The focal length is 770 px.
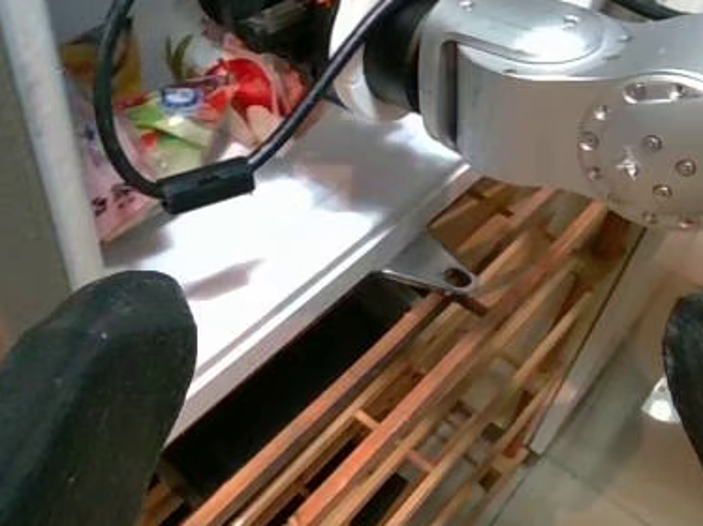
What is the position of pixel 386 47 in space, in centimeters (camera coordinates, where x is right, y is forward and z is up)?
(1.2, 26.9, 7.6)

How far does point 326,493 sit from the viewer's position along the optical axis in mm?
298

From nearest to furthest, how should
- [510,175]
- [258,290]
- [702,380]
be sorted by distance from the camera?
[702,380]
[510,175]
[258,290]

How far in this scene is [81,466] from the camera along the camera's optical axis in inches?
2.76

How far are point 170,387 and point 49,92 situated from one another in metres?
0.094

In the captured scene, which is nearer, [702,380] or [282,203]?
[702,380]

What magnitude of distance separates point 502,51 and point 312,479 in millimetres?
190

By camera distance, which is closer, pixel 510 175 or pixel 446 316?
pixel 510 175

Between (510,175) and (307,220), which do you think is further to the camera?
(307,220)

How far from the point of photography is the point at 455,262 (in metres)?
0.381

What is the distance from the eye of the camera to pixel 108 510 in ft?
0.257

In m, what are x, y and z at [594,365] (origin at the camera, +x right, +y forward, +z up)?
(0.278, 0.877, -0.117)

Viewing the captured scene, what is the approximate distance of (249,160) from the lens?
266 mm

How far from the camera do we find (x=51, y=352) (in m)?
0.073

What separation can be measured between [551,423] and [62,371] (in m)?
0.939

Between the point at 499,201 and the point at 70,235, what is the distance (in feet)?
0.967

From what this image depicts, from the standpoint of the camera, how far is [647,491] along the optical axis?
3.137ft

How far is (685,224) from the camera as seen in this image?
0.762 feet

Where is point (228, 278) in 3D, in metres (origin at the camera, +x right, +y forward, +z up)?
(-0.050, 0.313, -0.007)

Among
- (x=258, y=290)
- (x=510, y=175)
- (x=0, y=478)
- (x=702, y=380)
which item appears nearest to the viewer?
(x=0, y=478)

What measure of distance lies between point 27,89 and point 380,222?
211 millimetres

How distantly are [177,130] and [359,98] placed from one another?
0.082 meters

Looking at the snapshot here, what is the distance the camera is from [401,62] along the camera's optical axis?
0.877ft
